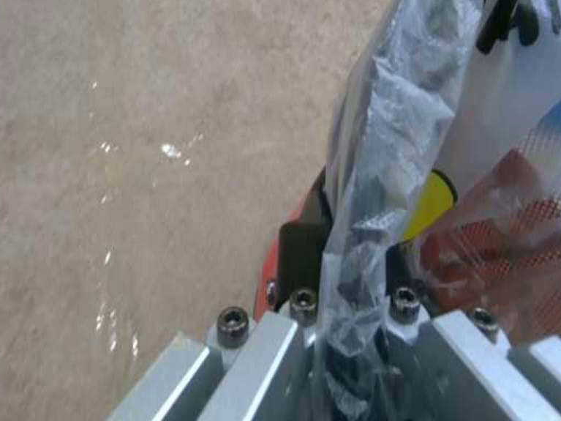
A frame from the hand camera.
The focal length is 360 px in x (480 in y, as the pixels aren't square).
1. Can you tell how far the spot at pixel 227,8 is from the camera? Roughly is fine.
49 cm
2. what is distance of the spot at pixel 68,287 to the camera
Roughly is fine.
37 cm
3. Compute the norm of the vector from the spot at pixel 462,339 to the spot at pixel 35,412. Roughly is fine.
39 cm
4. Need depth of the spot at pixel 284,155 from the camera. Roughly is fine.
44 cm
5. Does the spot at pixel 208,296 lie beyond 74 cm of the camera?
No
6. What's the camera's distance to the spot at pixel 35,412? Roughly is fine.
34 cm
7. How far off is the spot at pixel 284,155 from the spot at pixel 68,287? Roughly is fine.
26 cm
